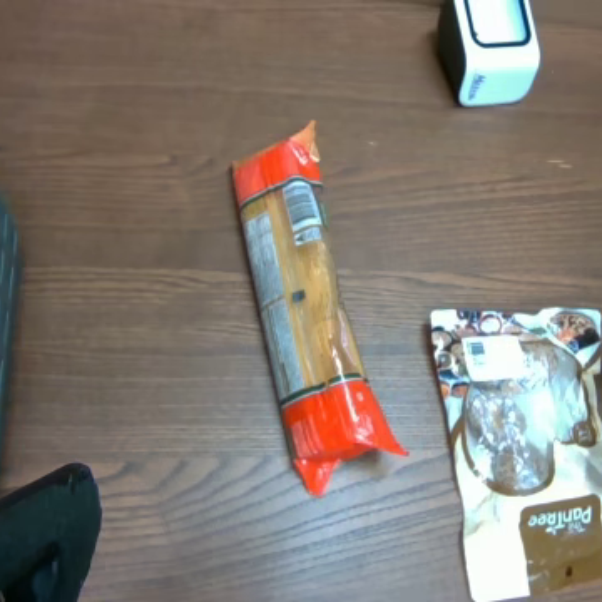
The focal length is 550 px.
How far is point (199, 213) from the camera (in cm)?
49.5
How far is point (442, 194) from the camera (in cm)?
55.4
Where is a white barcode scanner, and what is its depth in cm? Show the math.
Location: (490, 49)
Opposite edges: (440, 53), (539, 53)
Size in pixels = 539 − 440 = 99 px
True size ≈ 10.7 cm
Distance = focal length × true size / size in pixels = 550 × 10.7 / 99 = 59.4 cm
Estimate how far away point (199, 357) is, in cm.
44.2
